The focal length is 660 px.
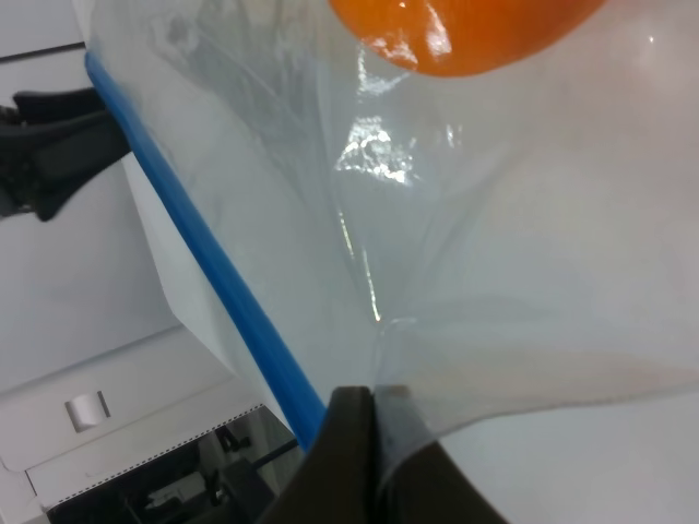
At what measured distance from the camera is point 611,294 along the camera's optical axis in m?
0.195

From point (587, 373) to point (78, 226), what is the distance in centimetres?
66.8

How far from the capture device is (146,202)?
705 millimetres

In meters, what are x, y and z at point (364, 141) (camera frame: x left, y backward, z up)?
(-0.007, -0.279, 0.053)

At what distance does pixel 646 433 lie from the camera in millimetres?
201

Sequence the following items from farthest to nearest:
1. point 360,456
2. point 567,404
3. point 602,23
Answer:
point 567,404 > point 602,23 > point 360,456

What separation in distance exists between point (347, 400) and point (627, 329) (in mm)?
121

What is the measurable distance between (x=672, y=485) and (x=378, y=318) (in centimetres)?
14.6

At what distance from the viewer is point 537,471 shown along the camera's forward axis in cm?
24.9

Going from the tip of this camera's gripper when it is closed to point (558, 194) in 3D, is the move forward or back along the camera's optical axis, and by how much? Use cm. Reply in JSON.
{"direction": "forward", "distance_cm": 7.6}

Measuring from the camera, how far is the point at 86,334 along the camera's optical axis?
0.848 m

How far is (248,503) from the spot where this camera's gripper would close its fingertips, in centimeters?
47.9

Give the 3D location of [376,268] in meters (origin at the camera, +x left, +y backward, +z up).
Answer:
(-0.014, -0.304, -0.001)

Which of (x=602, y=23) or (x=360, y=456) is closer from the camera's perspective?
(x=360, y=456)

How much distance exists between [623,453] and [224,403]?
112.2cm

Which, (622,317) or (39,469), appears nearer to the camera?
(622,317)

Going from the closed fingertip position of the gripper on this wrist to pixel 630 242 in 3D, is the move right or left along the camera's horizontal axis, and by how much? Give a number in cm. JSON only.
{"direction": "right", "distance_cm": 7.2}

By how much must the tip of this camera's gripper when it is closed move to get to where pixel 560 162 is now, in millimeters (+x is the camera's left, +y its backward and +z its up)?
(-57, -71, 61)

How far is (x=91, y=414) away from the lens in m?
1.134

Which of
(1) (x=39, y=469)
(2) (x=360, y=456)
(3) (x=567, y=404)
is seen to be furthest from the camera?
(1) (x=39, y=469)

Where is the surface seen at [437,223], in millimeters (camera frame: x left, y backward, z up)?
(-35, -255, 17)

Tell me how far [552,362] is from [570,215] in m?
0.062

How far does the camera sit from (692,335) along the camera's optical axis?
177mm

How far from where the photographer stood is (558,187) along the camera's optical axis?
0.639 feet

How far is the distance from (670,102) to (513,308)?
0.097 metres

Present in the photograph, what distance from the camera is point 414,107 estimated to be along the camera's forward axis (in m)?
0.246

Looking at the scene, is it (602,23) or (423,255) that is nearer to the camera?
(602,23)
